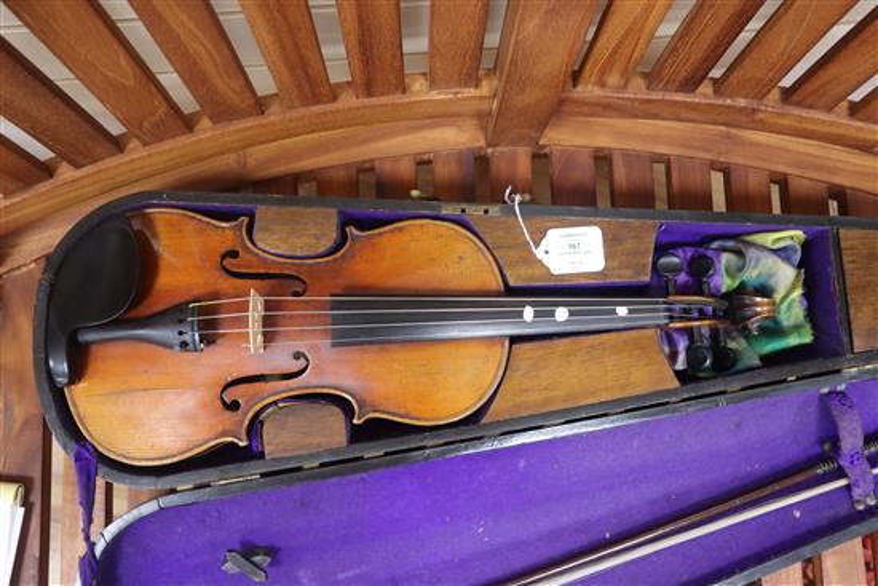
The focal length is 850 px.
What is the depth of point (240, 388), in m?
0.684
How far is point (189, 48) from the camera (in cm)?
64.4
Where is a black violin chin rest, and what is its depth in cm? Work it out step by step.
Location: (91, 289)
Edges: (50, 371), (126, 219)
Span in the image = sqrt((126 - 50)^2 + (371 - 219)^2) = 170 px
Actual span ≈ 13.5 cm
Distance = focal length * actual span / span in the image = 850 * 13.5 / 170 = 67.5 cm
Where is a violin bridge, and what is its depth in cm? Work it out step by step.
Location: (256, 323)
Edges: (254, 289), (256, 353)
Span in the image = sqrt((256 - 254)^2 + (353 - 289)^2) = 64 px
Actual span ≈ 5.1 cm
Distance = focal length * actual span / span in the image = 850 * 5.1 / 64 = 67.7 cm
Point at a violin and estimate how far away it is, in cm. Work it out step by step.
Location: (318, 331)
Edges: (50, 356), (765, 299)
Span in the image = sqrt((765 - 50)^2 + (356 - 299)^2) = 717 px
Actual span ≈ 58.6 cm
Distance = focal length * actual span / span in the image = 850 * 58.6 / 717 = 69.5 cm
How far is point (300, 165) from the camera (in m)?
0.786
